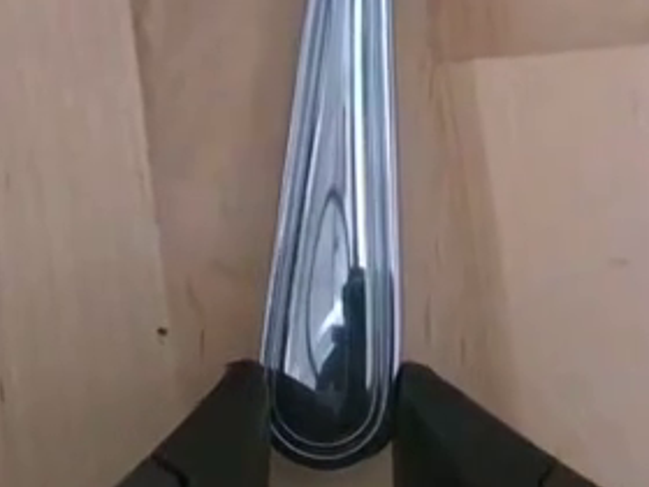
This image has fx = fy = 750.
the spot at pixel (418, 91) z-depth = 4.3 in
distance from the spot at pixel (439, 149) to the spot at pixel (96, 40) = 2.0 in
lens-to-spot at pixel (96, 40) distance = 3.9 in
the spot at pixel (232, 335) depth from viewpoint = 3.8 in
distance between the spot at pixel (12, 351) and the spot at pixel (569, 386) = 3.1 in
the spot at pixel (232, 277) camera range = 3.9 in
